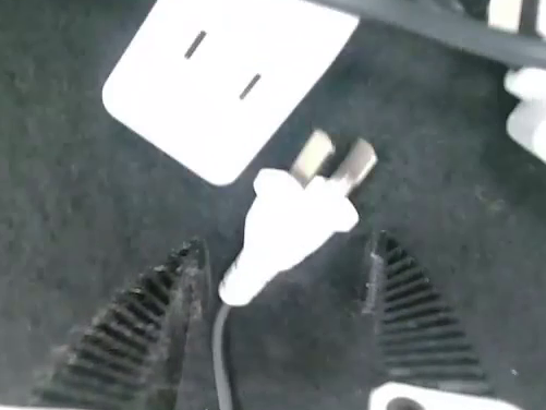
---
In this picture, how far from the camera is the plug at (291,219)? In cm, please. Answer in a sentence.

The distance between the lens and the plug at (291,219) is 12.0 centimeters.

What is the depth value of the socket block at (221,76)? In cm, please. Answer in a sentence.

Seen from the camera, the socket block at (221,76) lies at a depth of 10.1 centimeters.

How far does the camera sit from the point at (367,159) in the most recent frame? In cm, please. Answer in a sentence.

From the lens, the point at (367,159) in the most recent frame is about 11.6 centimeters away.

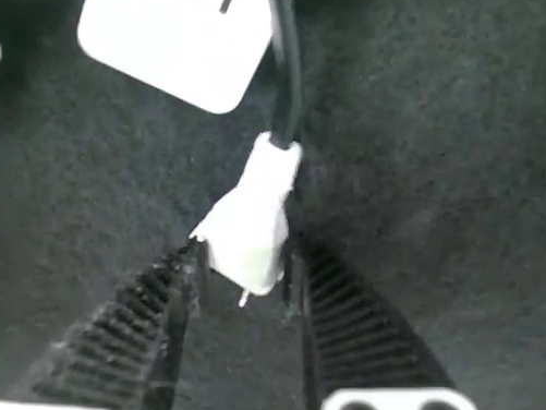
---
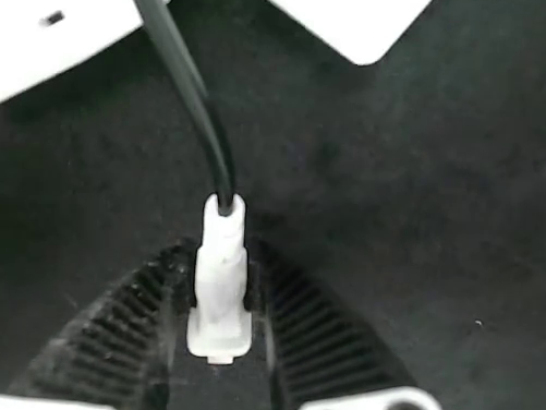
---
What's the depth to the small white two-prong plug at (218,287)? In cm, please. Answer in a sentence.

The camera's distance to the small white two-prong plug at (218,287) comes out to 12.0 centimeters.

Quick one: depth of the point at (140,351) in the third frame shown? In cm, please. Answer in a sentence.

Relative to the camera, the point at (140,351) in the third frame shown sits at a depth of 9.2 centimeters.

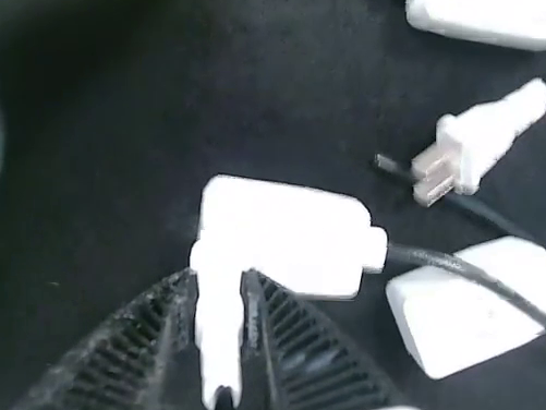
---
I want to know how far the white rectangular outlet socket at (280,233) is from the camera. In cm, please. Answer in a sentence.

In this image, the depth of the white rectangular outlet socket at (280,233) is roughly 13.5 centimeters.

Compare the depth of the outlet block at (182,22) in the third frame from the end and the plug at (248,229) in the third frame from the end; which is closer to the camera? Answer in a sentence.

In the depth comparison of the outlet block at (182,22) in the third frame from the end and the plug at (248,229) in the third frame from the end, the closer one is the outlet block.

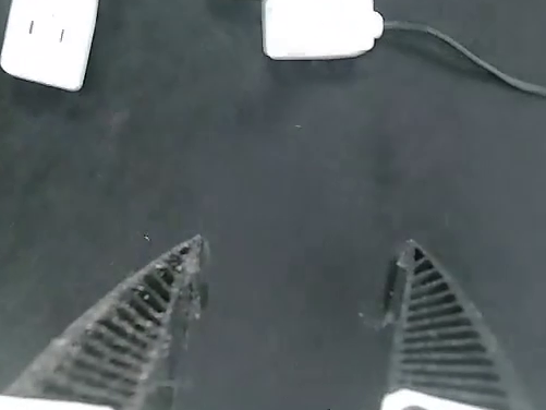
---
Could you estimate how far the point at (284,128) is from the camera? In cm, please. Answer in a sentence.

Measured from the camera, the point at (284,128) is 24.0 centimeters away.

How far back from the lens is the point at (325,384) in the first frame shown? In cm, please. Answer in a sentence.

From the look of it, the point at (325,384) in the first frame shown is 15.0 centimeters from the camera.

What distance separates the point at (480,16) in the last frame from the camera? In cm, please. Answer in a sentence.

In camera coordinates, the point at (480,16) in the last frame has a depth of 25.8 centimeters.

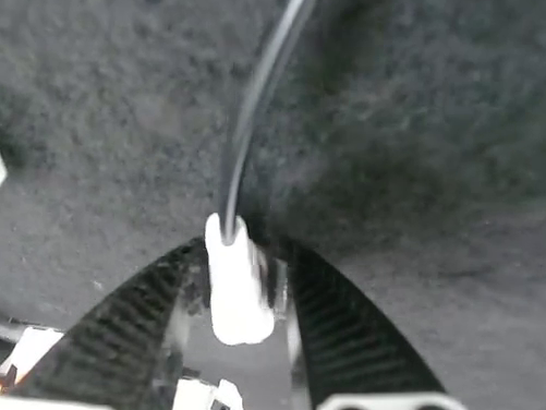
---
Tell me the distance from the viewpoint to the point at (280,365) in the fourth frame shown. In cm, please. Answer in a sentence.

Along the camera's viewing axis, the point at (280,365) in the fourth frame shown is 8.9 centimeters out.

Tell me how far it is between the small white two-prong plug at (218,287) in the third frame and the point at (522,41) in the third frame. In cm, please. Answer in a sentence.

The small white two-prong plug at (218,287) in the third frame and the point at (522,41) in the third frame sit about 8.8 centimeters from each other.

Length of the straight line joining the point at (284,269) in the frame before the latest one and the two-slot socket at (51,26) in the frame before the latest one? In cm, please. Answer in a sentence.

The actual distance between the point at (284,269) in the frame before the latest one and the two-slot socket at (51,26) in the frame before the latest one is close to 15.2 centimeters.

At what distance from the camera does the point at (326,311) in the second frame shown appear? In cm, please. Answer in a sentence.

The picture puts the point at (326,311) in the second frame shown at a depth of 10.2 centimeters.

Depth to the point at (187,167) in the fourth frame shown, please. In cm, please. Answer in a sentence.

In camera coordinates, the point at (187,167) in the fourth frame shown has a depth of 14.7 centimeters.

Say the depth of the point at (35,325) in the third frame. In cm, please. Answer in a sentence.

Seen from the camera, the point at (35,325) in the third frame lies at a depth of 16.7 centimeters.

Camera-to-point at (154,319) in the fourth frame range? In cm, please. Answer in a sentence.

From the look of it, the point at (154,319) in the fourth frame is 10.0 centimeters from the camera.

